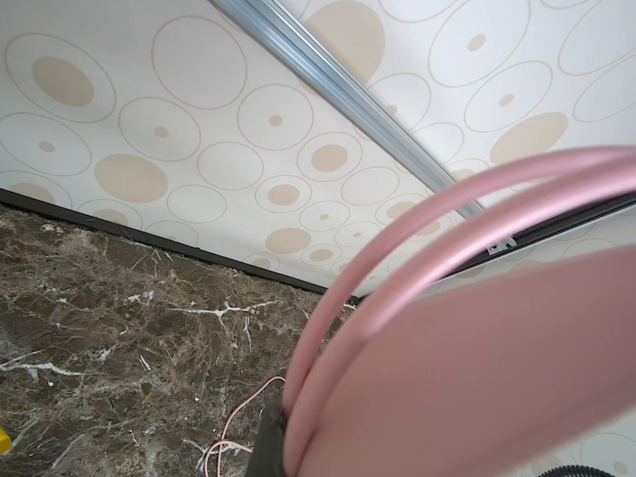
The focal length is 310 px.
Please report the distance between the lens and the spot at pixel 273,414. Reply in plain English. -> Depth: 83 millimetres.
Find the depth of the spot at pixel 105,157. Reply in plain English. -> Roughly 421 millimetres.
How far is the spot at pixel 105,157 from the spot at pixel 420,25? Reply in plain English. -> Roughly 440 millimetres.
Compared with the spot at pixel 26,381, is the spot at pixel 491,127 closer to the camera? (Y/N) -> N
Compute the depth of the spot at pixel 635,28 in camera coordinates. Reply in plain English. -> I'd say 394 millimetres.
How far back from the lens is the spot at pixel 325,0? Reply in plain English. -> 310 millimetres or so.
